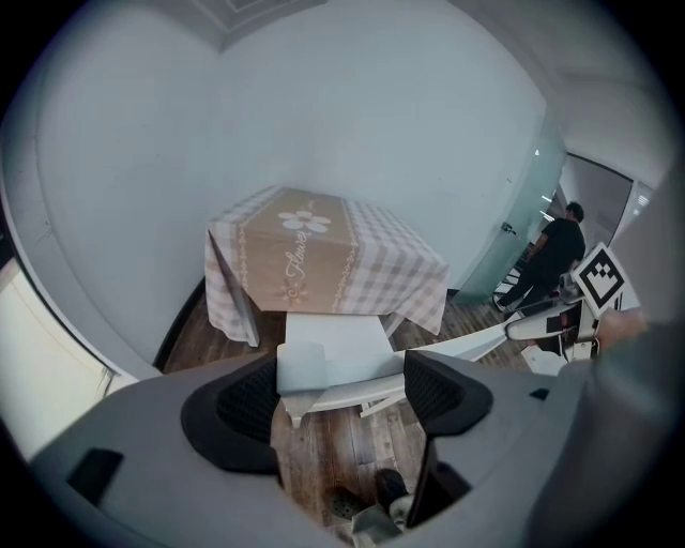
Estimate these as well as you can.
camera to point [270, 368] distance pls 7.1 cm.
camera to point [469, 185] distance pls 98.3 cm.
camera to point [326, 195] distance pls 87.6 cm.
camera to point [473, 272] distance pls 141.9 cm.
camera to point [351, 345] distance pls 53.6 cm.
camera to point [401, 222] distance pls 82.2 cm.
